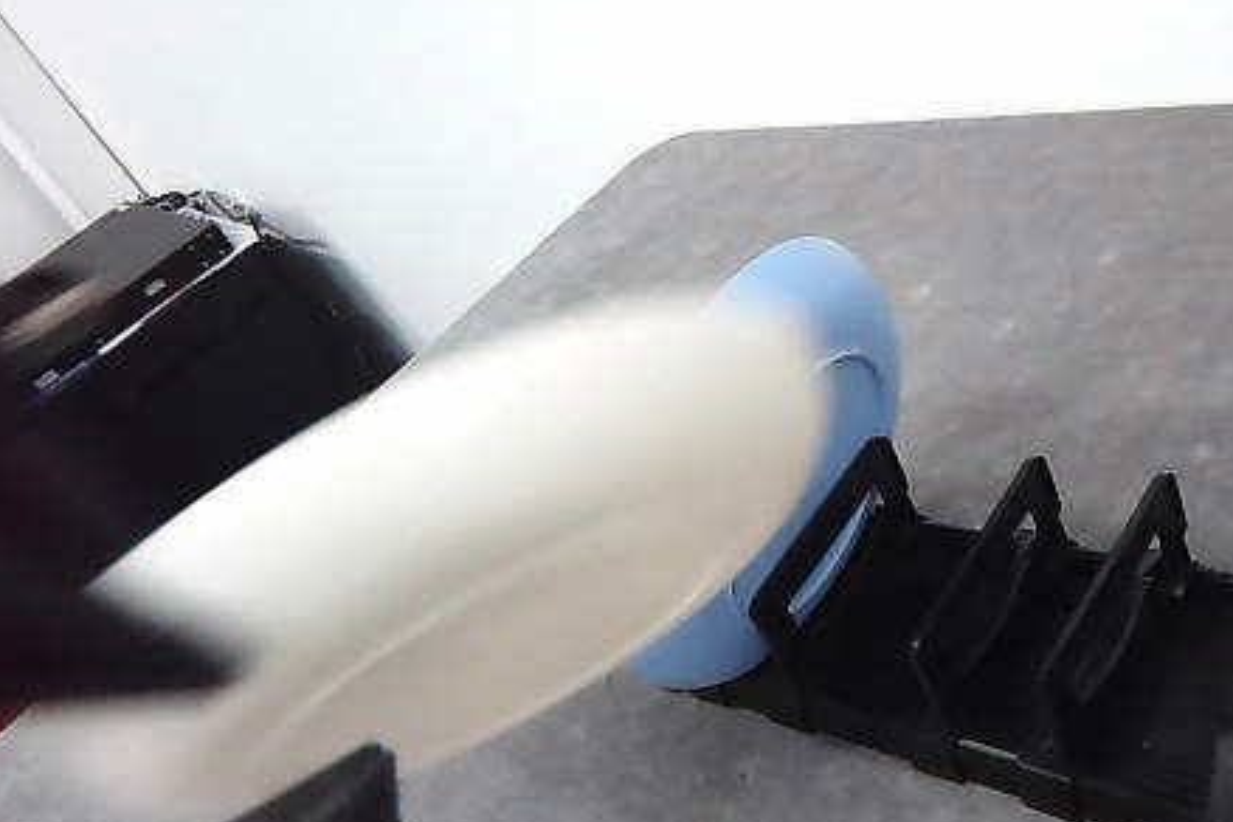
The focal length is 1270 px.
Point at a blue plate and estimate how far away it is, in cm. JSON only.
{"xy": [812, 277], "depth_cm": 48.3}
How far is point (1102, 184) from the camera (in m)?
0.77
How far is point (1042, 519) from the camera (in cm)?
51.8
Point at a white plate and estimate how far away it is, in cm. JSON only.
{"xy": [474, 539], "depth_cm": 29.8}
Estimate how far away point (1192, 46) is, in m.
0.77
